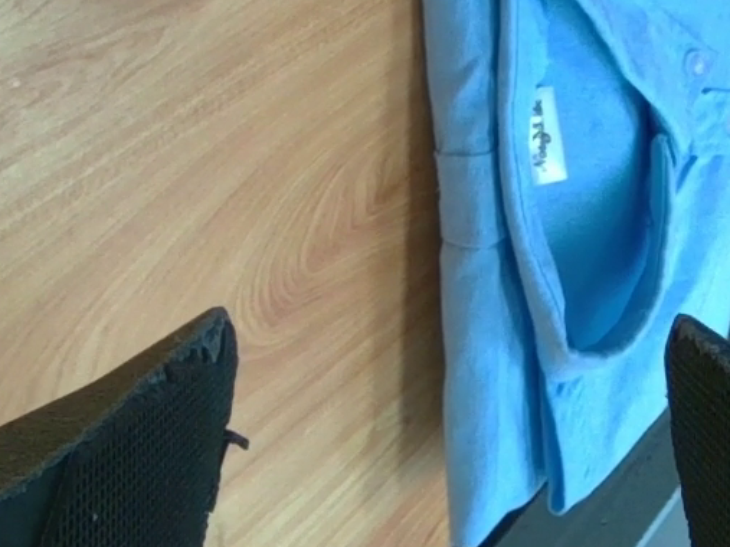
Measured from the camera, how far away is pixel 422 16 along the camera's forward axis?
0.942 feet

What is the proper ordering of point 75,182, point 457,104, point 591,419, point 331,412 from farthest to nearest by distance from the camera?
point 591,419
point 331,412
point 457,104
point 75,182

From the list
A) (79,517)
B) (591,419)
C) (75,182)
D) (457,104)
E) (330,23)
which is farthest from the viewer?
(591,419)

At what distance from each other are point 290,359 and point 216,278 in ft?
0.140

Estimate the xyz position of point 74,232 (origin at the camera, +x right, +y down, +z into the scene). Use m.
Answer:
(-0.068, -0.010, 0.228)

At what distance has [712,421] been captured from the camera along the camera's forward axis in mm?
118

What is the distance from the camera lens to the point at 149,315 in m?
0.251

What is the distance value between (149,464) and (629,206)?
0.293 m

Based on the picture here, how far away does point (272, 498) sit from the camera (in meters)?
0.308

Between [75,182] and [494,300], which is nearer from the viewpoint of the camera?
[75,182]

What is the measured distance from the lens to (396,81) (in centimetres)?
28.8

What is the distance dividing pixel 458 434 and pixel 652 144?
0.452 feet

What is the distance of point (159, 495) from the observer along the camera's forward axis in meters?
0.114

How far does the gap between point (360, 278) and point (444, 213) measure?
3.6 cm

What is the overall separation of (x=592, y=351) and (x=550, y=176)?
0.069m

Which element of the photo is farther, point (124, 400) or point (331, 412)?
point (331, 412)

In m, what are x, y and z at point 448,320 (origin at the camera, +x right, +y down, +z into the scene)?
(0.030, 0.016, 0.328)

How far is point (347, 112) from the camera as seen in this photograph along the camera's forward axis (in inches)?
10.97

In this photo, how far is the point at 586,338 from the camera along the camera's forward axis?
14.02 inches

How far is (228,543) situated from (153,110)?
0.463 feet

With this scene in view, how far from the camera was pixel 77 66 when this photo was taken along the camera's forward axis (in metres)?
0.215

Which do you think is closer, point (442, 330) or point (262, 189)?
point (262, 189)

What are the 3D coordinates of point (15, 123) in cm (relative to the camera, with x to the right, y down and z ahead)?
(-7.6, -3.3, 20.9)
